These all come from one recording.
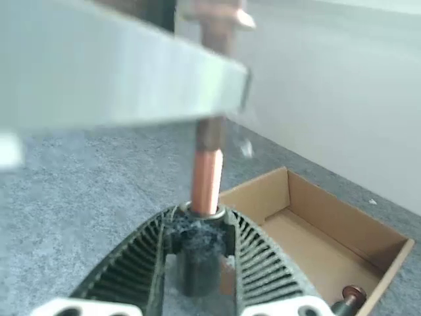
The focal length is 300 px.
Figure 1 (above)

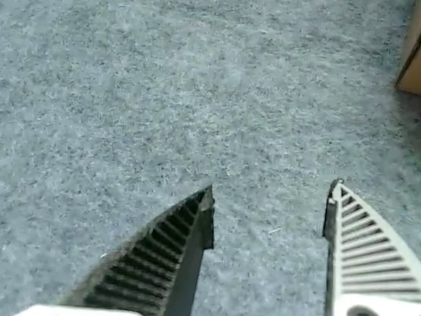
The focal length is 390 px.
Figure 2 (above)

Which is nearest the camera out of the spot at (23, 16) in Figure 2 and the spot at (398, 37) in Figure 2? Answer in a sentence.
Between the spot at (398, 37) in Figure 2 and the spot at (23, 16) in Figure 2, the nearer to the camera turns out to be the spot at (398, 37) in Figure 2.
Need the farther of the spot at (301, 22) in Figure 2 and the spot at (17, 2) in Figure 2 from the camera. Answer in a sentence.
Of the spot at (301, 22) in Figure 2 and the spot at (17, 2) in Figure 2, the more remote from the camera is the spot at (17, 2) in Figure 2.
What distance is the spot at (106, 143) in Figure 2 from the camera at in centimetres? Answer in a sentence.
The camera's distance to the spot at (106, 143) in Figure 2 comes out to 20 cm.
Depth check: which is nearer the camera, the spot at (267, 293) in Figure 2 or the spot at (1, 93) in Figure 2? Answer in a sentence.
Of the spot at (267, 293) in Figure 2 and the spot at (1, 93) in Figure 2, the one in front from the camera's view is the spot at (267, 293) in Figure 2.
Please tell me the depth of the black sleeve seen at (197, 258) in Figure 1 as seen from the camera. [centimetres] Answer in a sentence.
From where the picture was taken, the black sleeve seen at (197, 258) in Figure 1 is about 11 cm away.
